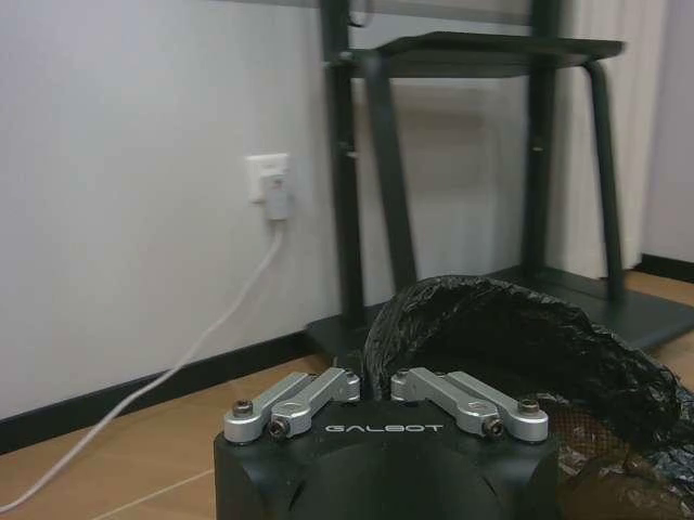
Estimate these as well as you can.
Give the depth of the spot at (380, 53) relative to the camera. I need it in millimetres.
623 mm
Depth comparison between the spot at (604, 208) and the spot at (152, 179): which is farther?
the spot at (604, 208)
what depth is the spot at (17, 82) at
I need it in millimetres.
599 mm
How much distance lies between the spot at (47, 348) and the spot at (380, 53), point to point, in millimetres?
701 mm
